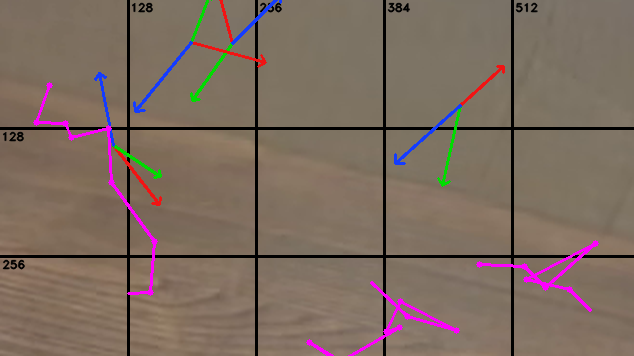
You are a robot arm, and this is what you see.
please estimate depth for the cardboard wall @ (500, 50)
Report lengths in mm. 587mm
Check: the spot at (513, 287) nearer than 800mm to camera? yes
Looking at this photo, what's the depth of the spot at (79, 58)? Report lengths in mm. 619mm
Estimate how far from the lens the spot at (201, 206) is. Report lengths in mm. 488mm
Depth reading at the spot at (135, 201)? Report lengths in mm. 475mm
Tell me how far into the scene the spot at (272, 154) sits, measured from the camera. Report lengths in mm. 607mm
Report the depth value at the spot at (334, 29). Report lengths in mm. 591mm
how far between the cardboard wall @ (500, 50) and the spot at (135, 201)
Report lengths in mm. 352mm
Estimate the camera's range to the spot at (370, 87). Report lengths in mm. 607mm
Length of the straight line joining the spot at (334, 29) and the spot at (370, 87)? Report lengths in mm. 63mm
